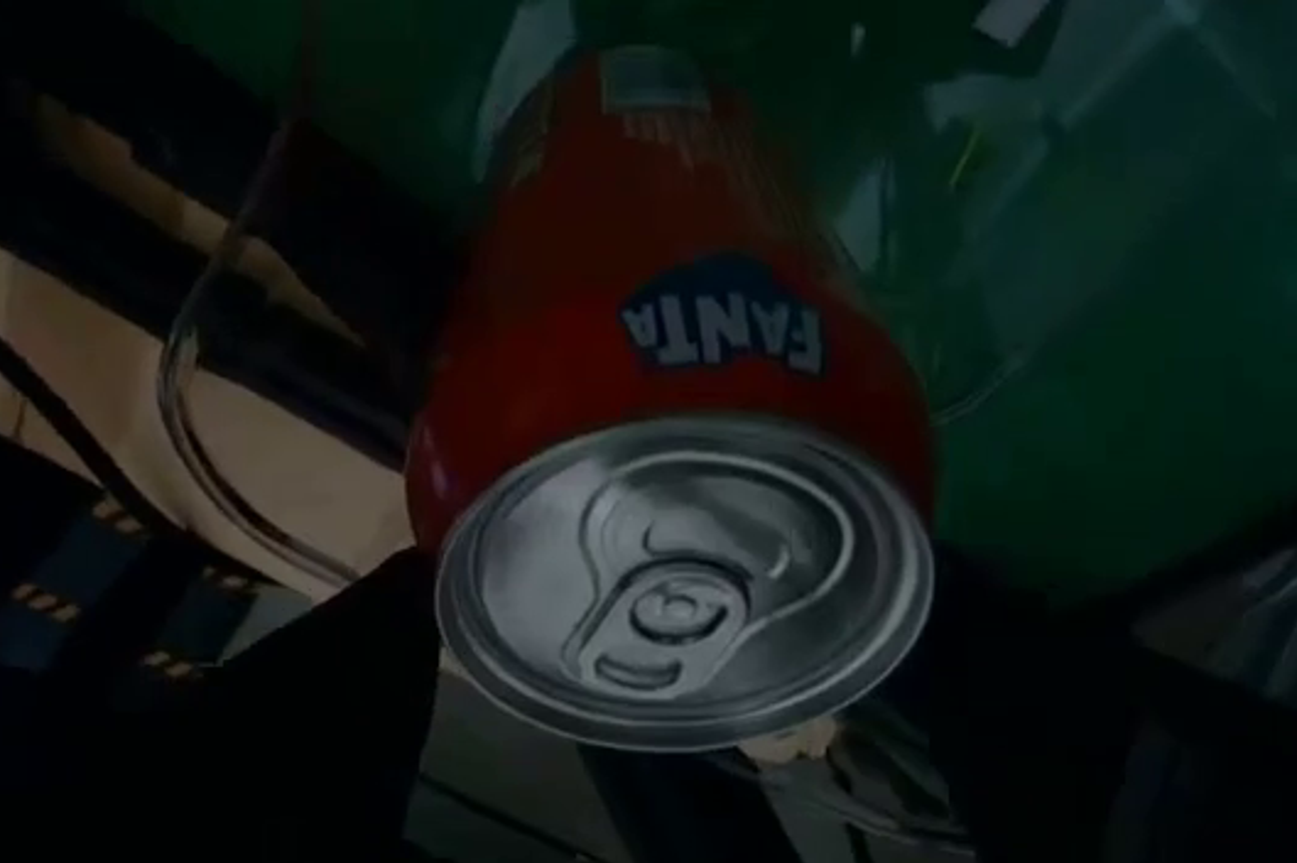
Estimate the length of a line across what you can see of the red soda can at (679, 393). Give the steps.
Physical size ≈ 5.8 cm
Endpoints: (407, 467), (885, 338)
Size in pixels = √((885 − 407)² + (467 − 338)²) = 495 px
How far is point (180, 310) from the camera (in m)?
0.23
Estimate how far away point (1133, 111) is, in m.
0.17
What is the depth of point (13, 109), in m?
0.20
